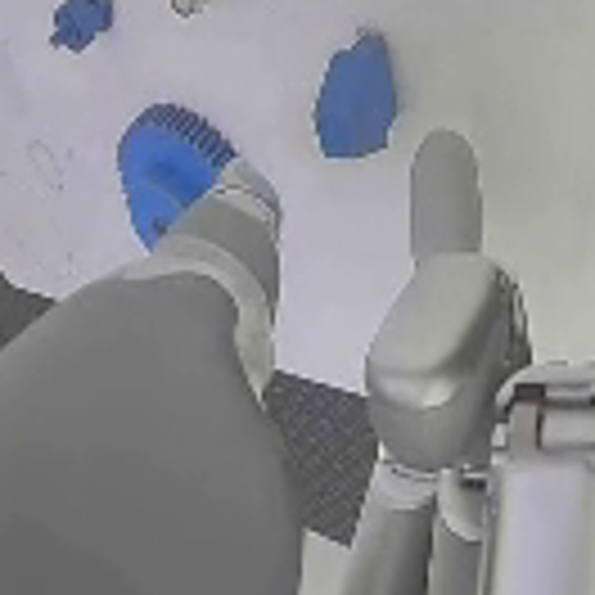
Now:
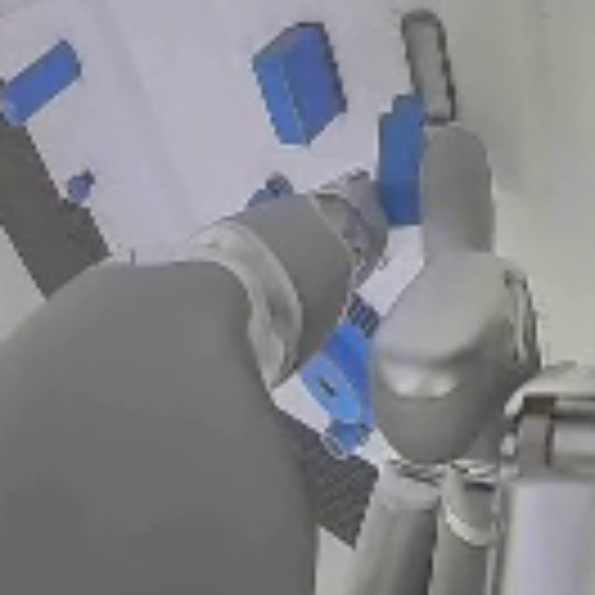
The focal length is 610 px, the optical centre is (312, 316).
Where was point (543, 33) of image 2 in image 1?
out of view
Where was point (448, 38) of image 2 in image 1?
out of view
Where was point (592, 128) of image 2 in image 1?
out of view
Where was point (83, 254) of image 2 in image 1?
out of view
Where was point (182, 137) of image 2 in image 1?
out of view
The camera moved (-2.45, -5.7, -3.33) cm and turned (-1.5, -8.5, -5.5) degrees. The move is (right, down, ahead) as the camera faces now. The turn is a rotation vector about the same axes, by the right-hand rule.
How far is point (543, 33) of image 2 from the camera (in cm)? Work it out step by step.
Match in image 1: out of view, so can't triangulate
Depth ≈ 11.8 cm
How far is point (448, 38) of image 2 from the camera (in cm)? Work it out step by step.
Match in image 1: out of view, so can't triangulate
Depth ≈ 13.0 cm
